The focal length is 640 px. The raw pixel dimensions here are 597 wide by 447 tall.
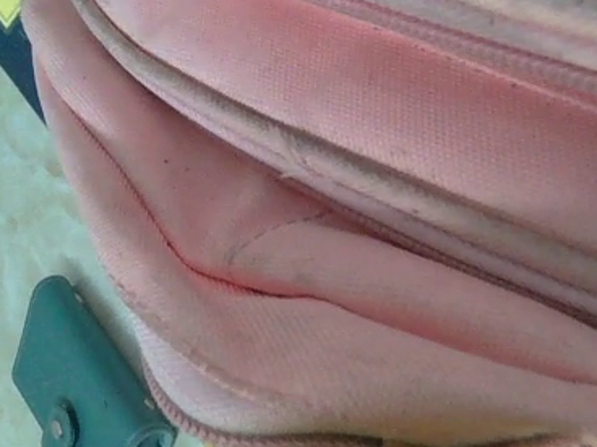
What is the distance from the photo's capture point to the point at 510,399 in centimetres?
6.9

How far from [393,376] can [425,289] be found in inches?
0.49

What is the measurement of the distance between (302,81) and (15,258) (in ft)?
1.06

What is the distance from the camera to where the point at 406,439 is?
7.5 cm

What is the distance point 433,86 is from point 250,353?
0.04m

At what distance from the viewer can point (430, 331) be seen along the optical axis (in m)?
0.08

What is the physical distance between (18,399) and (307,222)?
33.5 cm

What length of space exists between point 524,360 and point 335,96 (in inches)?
1.79

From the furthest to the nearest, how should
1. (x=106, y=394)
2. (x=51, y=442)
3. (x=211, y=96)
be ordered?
(x=51, y=442)
(x=106, y=394)
(x=211, y=96)

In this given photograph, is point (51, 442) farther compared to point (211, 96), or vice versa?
point (51, 442)

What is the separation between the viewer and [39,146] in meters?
0.36

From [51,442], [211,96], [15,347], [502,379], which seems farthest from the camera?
[15,347]

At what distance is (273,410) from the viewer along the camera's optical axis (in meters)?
0.08

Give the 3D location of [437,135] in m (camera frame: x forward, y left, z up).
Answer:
(0.085, -0.019, 0.012)

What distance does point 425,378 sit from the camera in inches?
2.83

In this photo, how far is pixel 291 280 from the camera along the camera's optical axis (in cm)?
8.7

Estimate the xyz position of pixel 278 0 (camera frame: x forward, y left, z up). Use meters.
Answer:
(0.103, 0.003, 0.034)

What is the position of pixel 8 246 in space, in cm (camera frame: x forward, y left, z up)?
(37.9, 16.4, -1.4)

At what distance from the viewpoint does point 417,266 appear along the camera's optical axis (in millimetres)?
82

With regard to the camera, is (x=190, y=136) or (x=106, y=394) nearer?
(x=190, y=136)

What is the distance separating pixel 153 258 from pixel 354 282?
0.103 feet

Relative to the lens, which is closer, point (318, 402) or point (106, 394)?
point (318, 402)

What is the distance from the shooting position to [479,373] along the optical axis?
0.233 feet
